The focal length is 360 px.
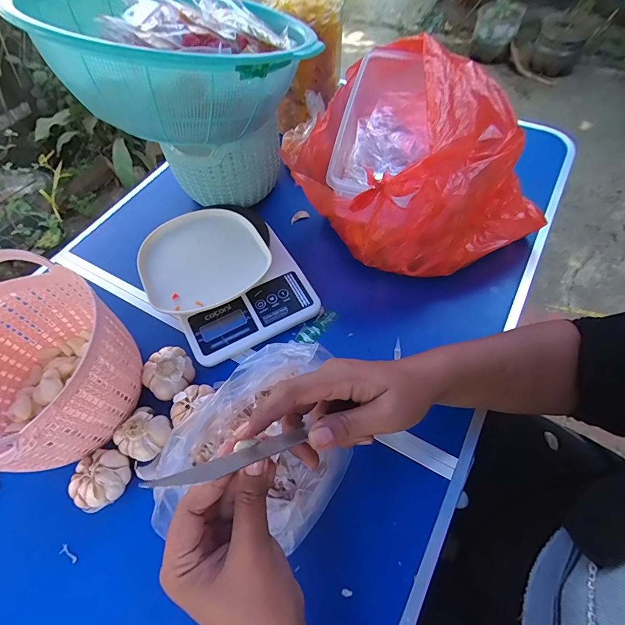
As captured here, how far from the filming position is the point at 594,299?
1.169 meters

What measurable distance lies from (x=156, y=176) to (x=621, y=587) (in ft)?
2.093

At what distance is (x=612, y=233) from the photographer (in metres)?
1.301

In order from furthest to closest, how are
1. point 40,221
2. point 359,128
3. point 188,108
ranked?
point 40,221, point 359,128, point 188,108

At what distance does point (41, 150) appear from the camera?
1.391 metres

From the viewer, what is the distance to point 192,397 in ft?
1.190

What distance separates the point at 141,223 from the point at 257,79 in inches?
12.21

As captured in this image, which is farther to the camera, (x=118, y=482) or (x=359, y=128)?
(x=359, y=128)

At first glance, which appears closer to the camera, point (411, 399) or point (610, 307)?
point (411, 399)

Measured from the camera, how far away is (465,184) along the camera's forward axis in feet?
1.265

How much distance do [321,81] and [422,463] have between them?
0.555 metres

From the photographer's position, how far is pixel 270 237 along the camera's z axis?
18.90 inches

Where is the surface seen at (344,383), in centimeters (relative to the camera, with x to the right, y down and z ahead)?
(2.2, 5.0, 25.3)

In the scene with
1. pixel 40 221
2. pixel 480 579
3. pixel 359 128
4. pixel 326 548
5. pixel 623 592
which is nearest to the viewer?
pixel 623 592

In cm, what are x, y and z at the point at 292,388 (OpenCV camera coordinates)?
(-1.3, 5.2, 24.4)

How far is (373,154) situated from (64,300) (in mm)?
419

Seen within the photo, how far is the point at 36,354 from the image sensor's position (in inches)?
16.45

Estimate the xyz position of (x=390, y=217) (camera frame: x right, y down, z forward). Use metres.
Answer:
(0.085, -0.103, 0.392)

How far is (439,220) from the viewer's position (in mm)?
397

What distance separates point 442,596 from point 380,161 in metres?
0.547

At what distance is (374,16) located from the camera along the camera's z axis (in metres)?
2.236

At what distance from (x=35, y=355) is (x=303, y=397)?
1.182 ft

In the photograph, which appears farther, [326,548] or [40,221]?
[40,221]
